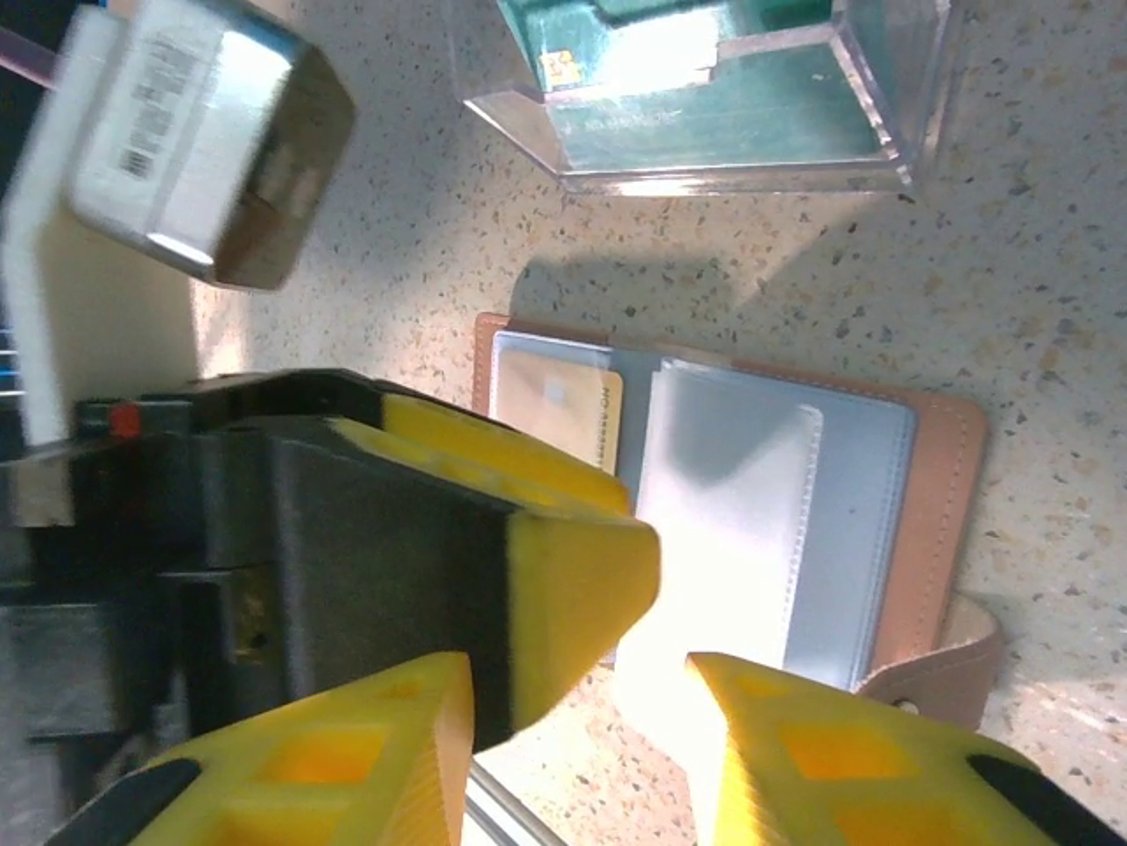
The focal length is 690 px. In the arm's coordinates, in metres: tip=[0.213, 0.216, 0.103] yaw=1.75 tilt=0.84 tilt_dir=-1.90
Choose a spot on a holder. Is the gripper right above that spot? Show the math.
Holder: at (883, 531)
Going straight down, the gripper lands at: (854, 552)
Gap right in the picture ≈ 0.006 m
Gap up in the picture ≈ 0.006 m
Picture right, in the arm's axes = (cos(yaw), sin(yaw)) = (cos(1.75), sin(1.75)) = (-0.178, 0.984)
Picture up, in the arm's axes = (-sin(yaw), cos(yaw)) = (-0.984, -0.178)
Move = gap right · picture right + gap up · picture up = 0.006 · (-0.178, 0.984) + 0.006 · (-0.984, -0.178) = (-0.007, 0.005) m
Target = tip + move = (0.213, 0.216) + (-0.007, 0.005) = (0.206, 0.221) m
Distance to move = √((-0.007)² + 0.005²) = 0.009 m
Lined up (within 0.02 m)? 0.009 < 0.02, so yes
